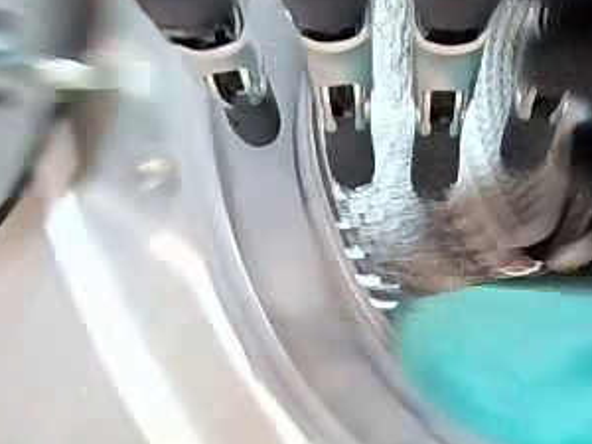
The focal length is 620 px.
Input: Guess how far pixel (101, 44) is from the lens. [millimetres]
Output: 227 millimetres.
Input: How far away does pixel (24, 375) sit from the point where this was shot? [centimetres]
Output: 27.8 centimetres.
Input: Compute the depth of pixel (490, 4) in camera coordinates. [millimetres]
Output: 103 millimetres.
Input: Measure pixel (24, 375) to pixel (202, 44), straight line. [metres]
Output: 0.202 metres.
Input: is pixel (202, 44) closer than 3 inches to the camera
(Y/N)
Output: N.
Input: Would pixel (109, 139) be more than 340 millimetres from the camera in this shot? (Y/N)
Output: N.
